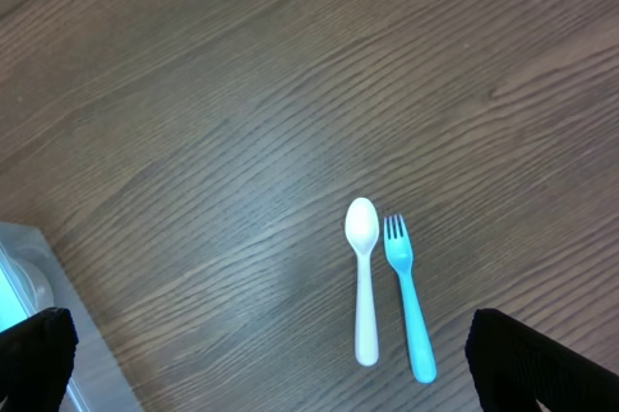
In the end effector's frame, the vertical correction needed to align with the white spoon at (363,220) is 132 mm down.
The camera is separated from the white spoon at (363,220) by 404 mm.
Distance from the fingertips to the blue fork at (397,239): 334 mm.
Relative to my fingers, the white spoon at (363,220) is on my right.
